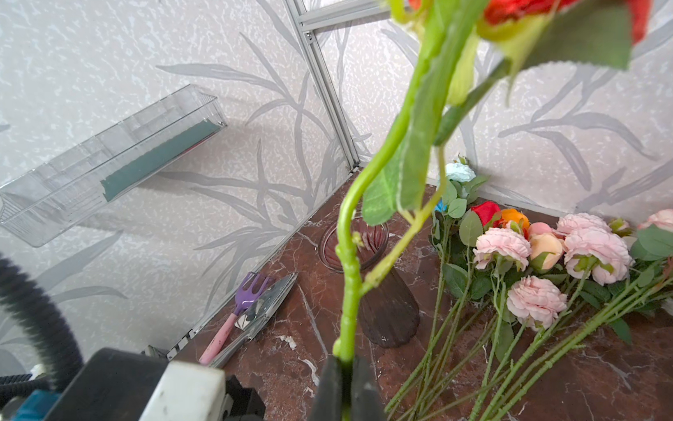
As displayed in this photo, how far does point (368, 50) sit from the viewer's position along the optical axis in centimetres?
61.9

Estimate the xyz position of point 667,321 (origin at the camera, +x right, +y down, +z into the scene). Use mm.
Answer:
(435, 136, 355)

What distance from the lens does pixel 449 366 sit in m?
0.414

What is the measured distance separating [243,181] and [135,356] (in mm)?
660

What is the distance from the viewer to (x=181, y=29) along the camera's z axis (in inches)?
21.93

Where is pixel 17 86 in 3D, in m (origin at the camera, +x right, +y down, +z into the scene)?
(-0.499, -0.183, 0.447)

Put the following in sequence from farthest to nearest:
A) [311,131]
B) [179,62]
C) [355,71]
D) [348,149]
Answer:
[348,149], [311,131], [355,71], [179,62]

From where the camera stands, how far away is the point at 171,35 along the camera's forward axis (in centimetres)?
55.0

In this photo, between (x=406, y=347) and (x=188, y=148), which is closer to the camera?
(x=406, y=347)

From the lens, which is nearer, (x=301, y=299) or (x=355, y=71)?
(x=301, y=299)

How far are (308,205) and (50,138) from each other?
574mm

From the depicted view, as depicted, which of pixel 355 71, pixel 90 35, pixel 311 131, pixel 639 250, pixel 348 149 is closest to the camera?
pixel 639 250

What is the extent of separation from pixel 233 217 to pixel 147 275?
0.220m

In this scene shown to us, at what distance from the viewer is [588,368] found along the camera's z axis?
35.4 cm

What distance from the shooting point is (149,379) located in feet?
0.309

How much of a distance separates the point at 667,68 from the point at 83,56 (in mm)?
852

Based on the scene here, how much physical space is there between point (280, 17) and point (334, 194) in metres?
0.436

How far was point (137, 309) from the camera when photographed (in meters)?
0.649

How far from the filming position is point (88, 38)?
1.575 ft

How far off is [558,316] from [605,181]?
246 millimetres

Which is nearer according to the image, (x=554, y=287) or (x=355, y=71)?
(x=554, y=287)

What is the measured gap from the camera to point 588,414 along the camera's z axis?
0.327 m

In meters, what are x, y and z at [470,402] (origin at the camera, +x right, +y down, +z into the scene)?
(0.186, 0.246, 0.378)
